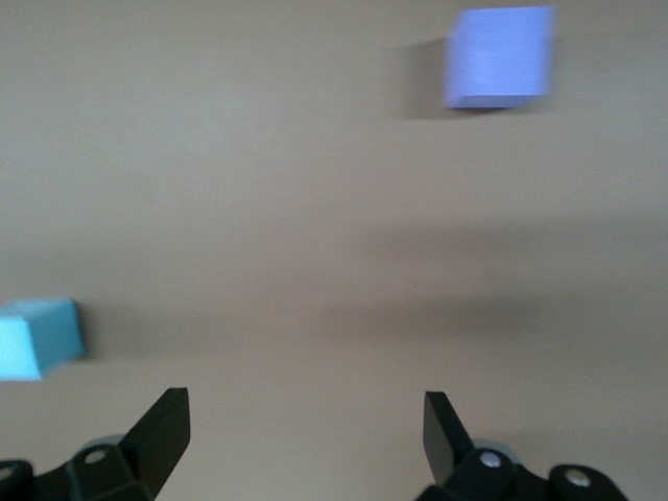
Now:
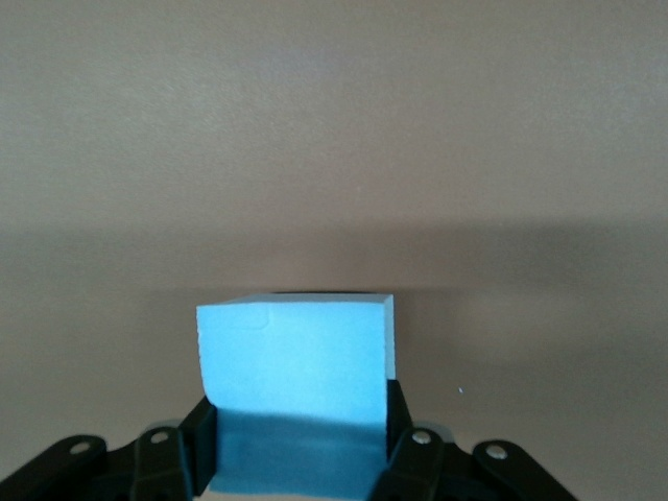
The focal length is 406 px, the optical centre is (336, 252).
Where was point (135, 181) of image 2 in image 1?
[371, 236]
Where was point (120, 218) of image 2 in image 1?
[362, 255]
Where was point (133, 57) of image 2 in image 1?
[374, 178]
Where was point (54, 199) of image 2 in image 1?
[326, 247]
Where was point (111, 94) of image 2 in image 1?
[361, 195]
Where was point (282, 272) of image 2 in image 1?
[445, 278]
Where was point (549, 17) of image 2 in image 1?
[573, 159]
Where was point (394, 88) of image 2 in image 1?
[502, 191]
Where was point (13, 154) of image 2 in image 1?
[306, 225]
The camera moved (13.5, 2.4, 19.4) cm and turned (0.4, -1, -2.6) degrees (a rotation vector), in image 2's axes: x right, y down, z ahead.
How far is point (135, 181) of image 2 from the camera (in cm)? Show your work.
Match in image 1: (371, 236)
Lens distortion: small
Corrected for the turn = (371, 236) rotated by (-0.4, 1, 2.6) degrees = (379, 241)
Shift in x = 379 - 135 = 244 px
Pixels from centre = 379 - 336 = 43 px
Depth = (focal length * move right - pixels from centre * move ahead) / shift = (406 * 13.5 - 43 * 19.4) / 244 = (5481 - 834.2) / 244 = 4646.8 / 244 = 19.0 cm
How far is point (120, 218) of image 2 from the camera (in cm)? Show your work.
Match in image 1: (362, 255)
Lens distortion: small
Corrected for the turn = (362, 255) rotated by (-0.4, 1, 2.6) degrees = (369, 259)
Shift in x = 369 - 120 = 249 px
Pixels from centre = 369 - 336 = 33 px
Depth = (focal length * move right - pixels from centre * move ahead) / shift = (406 * 13.5 - 33 * 19.4) / 249 = (5481 - 640.2) / 249 = 4840.8 / 249 = 19.4 cm
